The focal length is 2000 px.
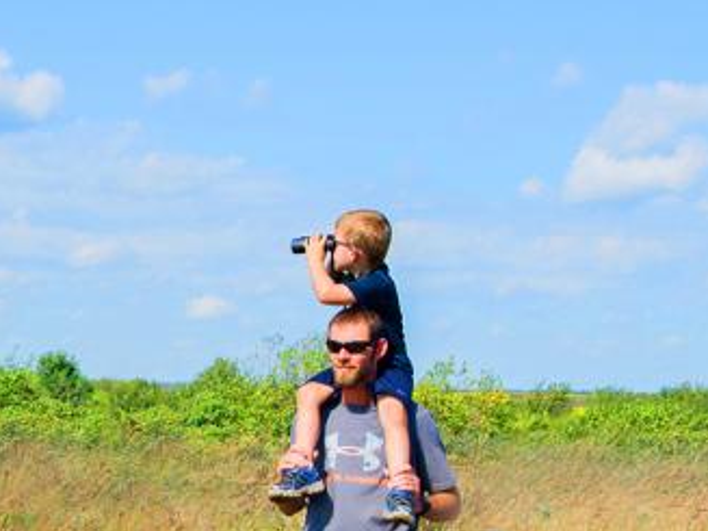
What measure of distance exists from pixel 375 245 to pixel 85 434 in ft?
38.5

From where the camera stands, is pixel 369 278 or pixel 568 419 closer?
pixel 369 278

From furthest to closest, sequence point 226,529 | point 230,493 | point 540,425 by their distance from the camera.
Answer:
point 540,425 > point 230,493 > point 226,529

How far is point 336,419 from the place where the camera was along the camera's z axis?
525 centimetres

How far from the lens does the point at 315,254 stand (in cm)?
549

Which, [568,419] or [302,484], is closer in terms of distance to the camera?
[302,484]

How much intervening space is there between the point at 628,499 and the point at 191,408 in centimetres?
773

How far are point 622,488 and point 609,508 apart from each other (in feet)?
5.36

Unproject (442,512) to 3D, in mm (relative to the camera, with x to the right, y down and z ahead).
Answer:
(226, 646, 5343)

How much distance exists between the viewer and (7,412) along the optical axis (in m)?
21.9

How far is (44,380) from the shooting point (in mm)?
26069

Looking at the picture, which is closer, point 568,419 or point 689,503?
point 689,503

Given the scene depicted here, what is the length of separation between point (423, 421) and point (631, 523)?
236 inches

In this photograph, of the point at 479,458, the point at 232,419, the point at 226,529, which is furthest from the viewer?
the point at 232,419

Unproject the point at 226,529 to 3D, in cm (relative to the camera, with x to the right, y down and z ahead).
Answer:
(-70, 145, 1103)

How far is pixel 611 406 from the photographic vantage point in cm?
2834

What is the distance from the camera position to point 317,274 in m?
5.46

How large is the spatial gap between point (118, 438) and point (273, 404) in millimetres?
4367

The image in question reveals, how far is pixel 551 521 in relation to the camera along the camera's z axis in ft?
38.7

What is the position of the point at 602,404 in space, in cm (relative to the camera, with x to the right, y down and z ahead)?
(345, 195, 2918)

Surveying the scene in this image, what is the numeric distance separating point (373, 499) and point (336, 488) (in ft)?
0.35

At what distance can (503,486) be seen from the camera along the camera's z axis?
13901 millimetres

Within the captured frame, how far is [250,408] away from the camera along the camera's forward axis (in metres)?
20.1
